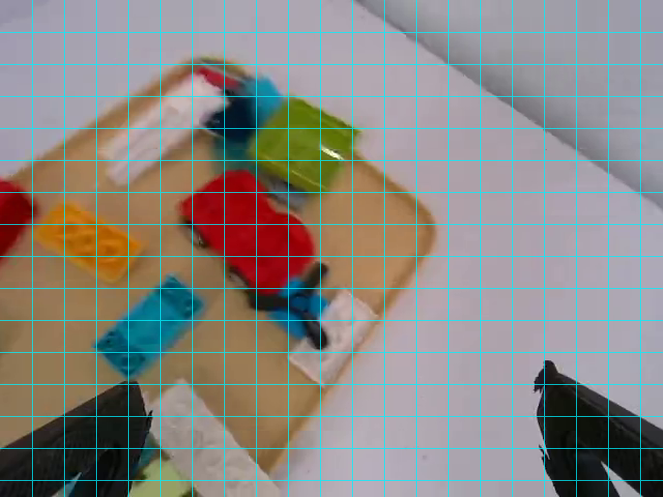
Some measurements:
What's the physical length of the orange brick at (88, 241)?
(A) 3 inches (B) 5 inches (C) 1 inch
(A) 3 inches
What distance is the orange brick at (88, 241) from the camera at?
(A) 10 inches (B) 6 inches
(A) 10 inches
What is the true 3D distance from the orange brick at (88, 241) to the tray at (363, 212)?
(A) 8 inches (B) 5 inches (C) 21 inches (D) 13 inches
(A) 8 inches
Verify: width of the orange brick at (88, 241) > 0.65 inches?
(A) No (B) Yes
(B) Yes
